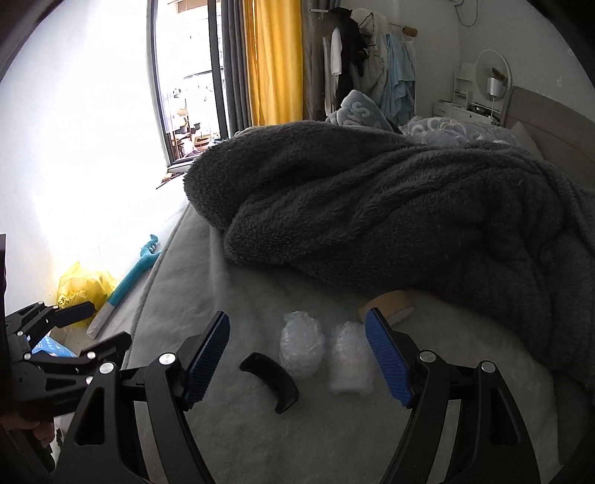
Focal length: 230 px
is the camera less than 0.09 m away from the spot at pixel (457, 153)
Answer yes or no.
No.
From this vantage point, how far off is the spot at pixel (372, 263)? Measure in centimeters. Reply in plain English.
The range from the camera to the spot at pixel (372, 263) is 20.3 cm.
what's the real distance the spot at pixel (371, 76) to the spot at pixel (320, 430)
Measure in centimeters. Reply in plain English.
The straight-line distance between the spot at pixel (371, 76) and the spot at pixel (320, 430) is 209.7 cm.
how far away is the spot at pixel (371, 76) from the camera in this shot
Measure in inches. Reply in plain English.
Looking through the camera, the spot at pixel (371, 76) is about 55.0 in away.
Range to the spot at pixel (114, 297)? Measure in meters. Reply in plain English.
The camera sees the spot at pixel (114, 297) at a depth of 0.739 m.
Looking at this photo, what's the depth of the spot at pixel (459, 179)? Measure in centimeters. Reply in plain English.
The spot at pixel (459, 179) sits 18.7 cm from the camera.
